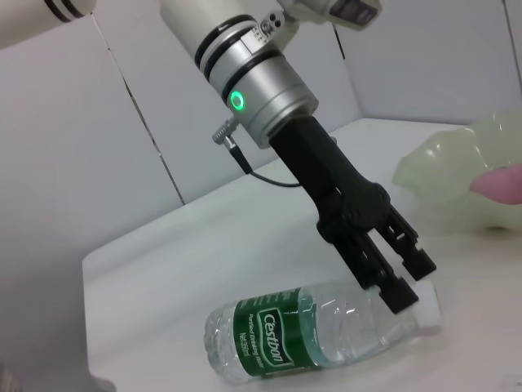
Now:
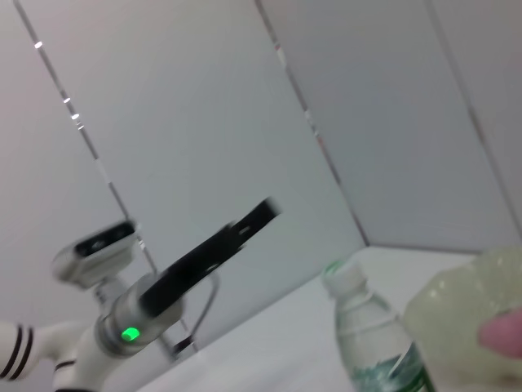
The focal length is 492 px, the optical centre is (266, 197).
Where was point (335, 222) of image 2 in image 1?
[333, 89]
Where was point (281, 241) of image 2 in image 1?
hidden
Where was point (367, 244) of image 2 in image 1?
[363, 116]
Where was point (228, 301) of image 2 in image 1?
[217, 160]
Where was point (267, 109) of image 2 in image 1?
out of view
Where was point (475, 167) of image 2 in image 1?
[492, 26]
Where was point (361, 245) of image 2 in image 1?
[356, 115]
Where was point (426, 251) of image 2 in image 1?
[423, 121]
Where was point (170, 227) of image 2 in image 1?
[160, 77]
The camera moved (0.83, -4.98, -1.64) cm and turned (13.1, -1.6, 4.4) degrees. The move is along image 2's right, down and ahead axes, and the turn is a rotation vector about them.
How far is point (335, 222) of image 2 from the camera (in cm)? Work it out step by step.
Same point in image 1: (333, 89)
Lens distortion: small
Corrected for the turn = (333, 89) rotated by (-13.1, 1.6, -4.4) degrees = (341, 198)
Parallax in y = 198 − 222 = -24 px
Pixels from centre = 198 − 197 = 1 px
Depth = (focal length × move down − pixels from centre × move ahead) ÷ parallax = (492 × (-4.98) − 1 × (-1.64)) ÷ (-24) = (-2450.16 − (-1.64)) ÷ (-24) = -2448.52 ÷ (-24) = 102.0 cm
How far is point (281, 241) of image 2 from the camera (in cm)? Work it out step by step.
Same point in image 1: hidden, so can't triangulate
Depth ≈ 98.7 cm
